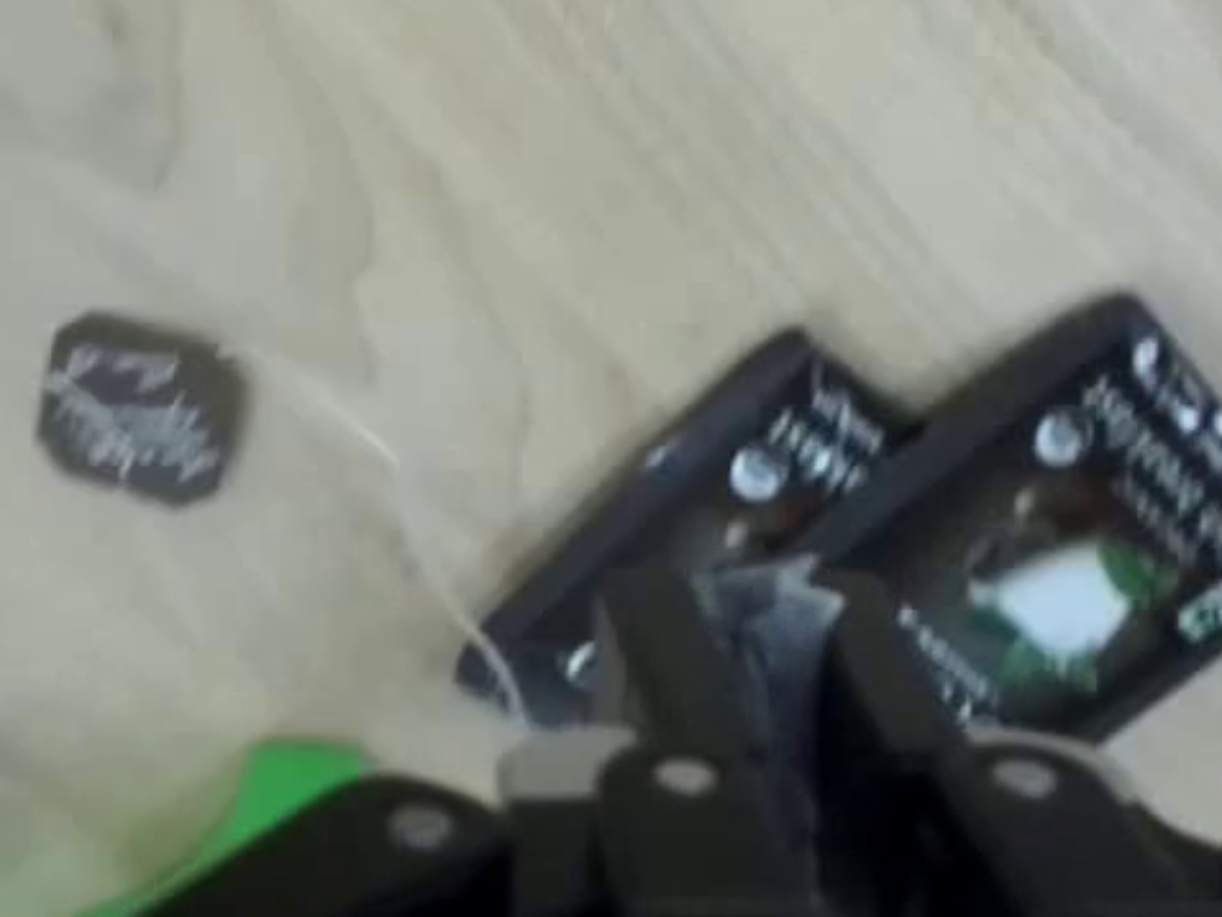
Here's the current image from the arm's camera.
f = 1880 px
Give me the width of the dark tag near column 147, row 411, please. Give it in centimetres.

~2.9 centimetres

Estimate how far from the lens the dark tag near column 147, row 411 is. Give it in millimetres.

~264 millimetres

